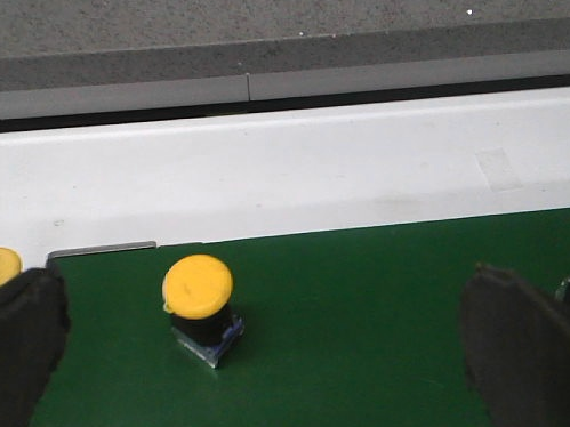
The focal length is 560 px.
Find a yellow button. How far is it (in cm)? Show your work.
Pixel: (198, 283)
Edges: (162, 287), (232, 287)
Span in the image = 232 - 162 = 70 px
Actual span ≈ 3.7 cm
Depth = focal length · actual span / span in the image = 560 · 3.7 / 70 = 29.6 cm
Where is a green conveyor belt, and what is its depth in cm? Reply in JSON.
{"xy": [347, 360], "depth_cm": 34.8}
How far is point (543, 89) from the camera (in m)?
0.586
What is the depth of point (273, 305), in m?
0.372
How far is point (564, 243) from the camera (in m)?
0.391
